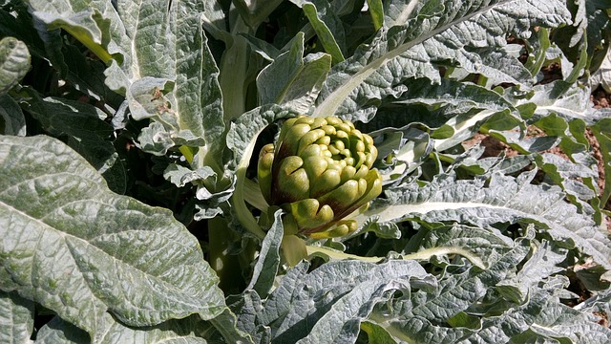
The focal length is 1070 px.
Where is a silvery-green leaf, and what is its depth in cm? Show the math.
Position in the image: (496, 208)
Edges: (376, 199), (605, 233)
Span in the image = √((605 − 376)² + (233 − 199)²) = 232 px
Physical span ≈ 20.6 cm
Depth = focal length × physical span ÷ span in the image = 1070 × 20.6 ÷ 232 = 95.0 cm
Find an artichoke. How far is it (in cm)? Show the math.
Position in the image: (319, 175)
Edges: (317, 237), (320, 118)
Span in the image = √((320 − 317)² + (237 − 118)²) = 119 px
Physical span ≈ 8.9 cm
Depth = focal length × physical span ÷ span in the image = 1070 × 8.9 ÷ 119 = 80.0 cm
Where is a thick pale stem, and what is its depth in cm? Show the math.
Position in the image: (235, 73)
Edges: (230, 119), (240, 18)
Span in the image = √((240 − 230)² + (119 − 18)²) = 101 px
Physical span ≈ 8.5 cm
Depth = focal length × physical span ÷ span in the image = 1070 × 8.5 ÷ 101 = 90.0 cm
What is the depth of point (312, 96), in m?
0.85
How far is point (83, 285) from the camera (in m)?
0.70
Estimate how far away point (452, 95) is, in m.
0.93
